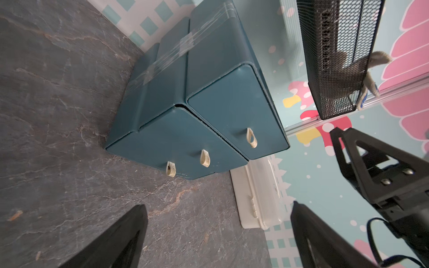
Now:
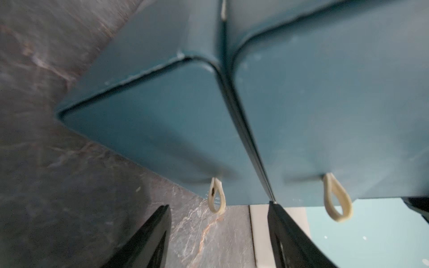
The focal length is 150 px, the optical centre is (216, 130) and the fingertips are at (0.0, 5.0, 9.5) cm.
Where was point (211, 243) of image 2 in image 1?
[186, 200]
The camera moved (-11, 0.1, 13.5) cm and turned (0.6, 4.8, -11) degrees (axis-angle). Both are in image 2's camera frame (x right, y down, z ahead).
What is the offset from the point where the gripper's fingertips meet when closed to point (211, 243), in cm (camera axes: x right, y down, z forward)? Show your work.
Same point in image 1: (186, 200)
Lens distortion: small
With the camera's turn undone = (186, 200) rotated by (-0.6, -4.8, 11) degrees = (159, 195)
Shift in x = 159 - 211 = -52 px
Pixels from centre = 159 - 216 = -57 px
Depth = (focal length * move right - pixels from centre * move ahead) / shift = (150 * (-11) - (-57) * 13.5) / (-52) = (-1650 - (-769.5)) / (-52) = -880.5 / (-52) = 16.9 cm
Right of the camera: about -0.6 cm
Down from the camera: about 12.0 cm
From the fingertips = (right, down, depth) - fingertips = (-0.6, 12.0, 16.9) - (0.0, 5.0, 9.5) = (-0.6, 7.0, 7.4) cm
Is that point where the fingertips would close? no
